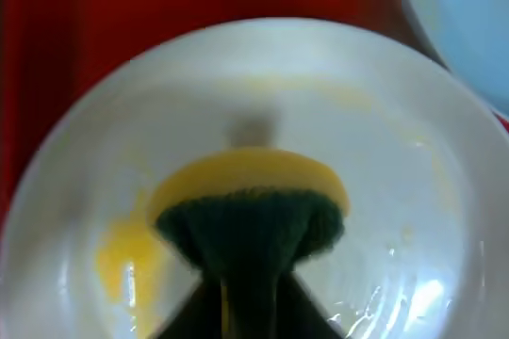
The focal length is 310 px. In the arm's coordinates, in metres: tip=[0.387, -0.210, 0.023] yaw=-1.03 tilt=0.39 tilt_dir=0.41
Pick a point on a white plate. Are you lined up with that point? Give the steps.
White plate: pixel (434, 272)
Where the gripper would land: (246, 249)
Error right in the image ≈ 0.079 m
Error up in the image ≈ -0.012 m
Image right, in the arm's axes = (cos(yaw), sin(yaw)) = (cos(-1.03), sin(-1.03)) = (0.515, -0.857)
Image up, in the arm's axes = (-sin(yaw), cos(yaw)) = (0.857, 0.515)
Move = error right * image right + error up * image up = 0.079 * (0.515, -0.857) + (-0.012) * (0.857, 0.515) = (0.030, -0.074) m
Target = tip + move = (0.387, -0.210) + (0.030, -0.074) = (0.417, -0.284) m
Length of the move = sqrt(0.030^2 + (-0.074)^2) = 0.080 m
Lined up (within 0.02 m)? 0.080 >= 0.02, so no
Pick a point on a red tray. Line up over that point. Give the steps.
Red tray: pixel (72, 38)
Where the gripper would land: (246, 249)
Error right in the image ≈ -0.066 m
Error up in the image ≈ 0.080 m
Image right, in the arm's axes = (cos(yaw), sin(yaw)) = (cos(-1.03), sin(-1.03)) = (0.515, -0.857)
Image up, in the arm's axes = (-sin(yaw), cos(yaw)) = (0.857, 0.515)
Move = error right * image right + error up * image up = -0.066 * (0.515, -0.857) + 0.080 * (0.857, 0.515) = (0.035, 0.098) m
Target = tip + move = (0.387, -0.210) + (0.035, 0.098) = (0.422, -0.112) m
Length of the move = sqrt(0.035^2 + 0.098^2) = 0.104 m
Lined up to begin with (within 0.02 m)? 0.104 >= 0.02, so no
